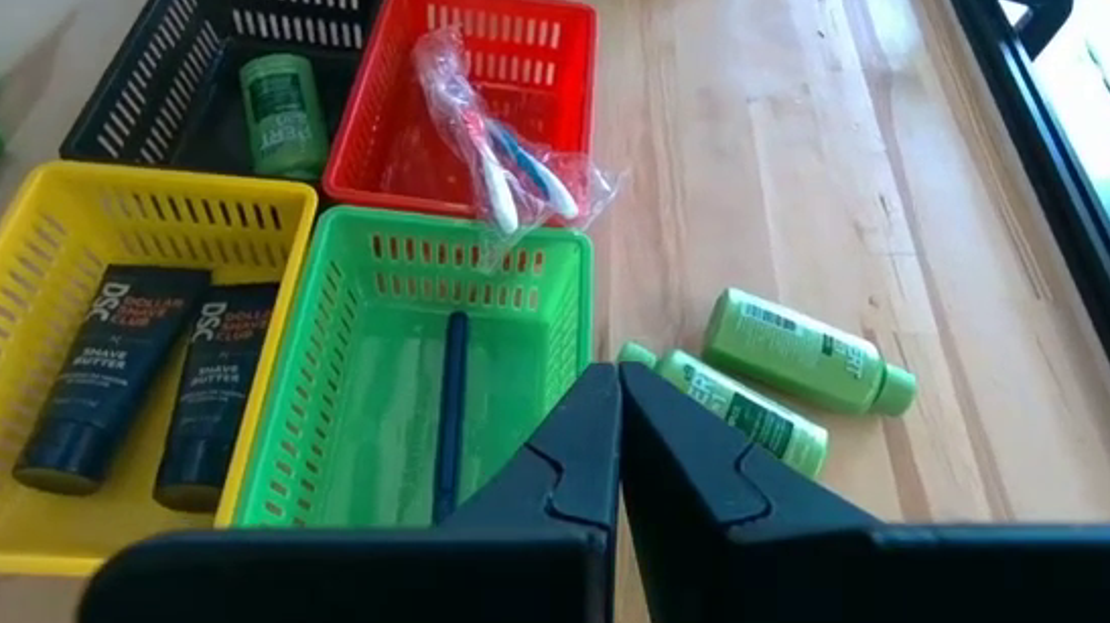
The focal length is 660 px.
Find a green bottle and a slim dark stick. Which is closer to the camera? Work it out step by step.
Green bottle: at (276, 100), depth ≈ 33.8 cm
Slim dark stick: at (449, 412), depth ≈ 28.3 cm
Comparison: 28.3 < 33.8
Closer: slim dark stick
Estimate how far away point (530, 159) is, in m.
0.29
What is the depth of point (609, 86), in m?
0.42
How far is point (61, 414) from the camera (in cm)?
24.4
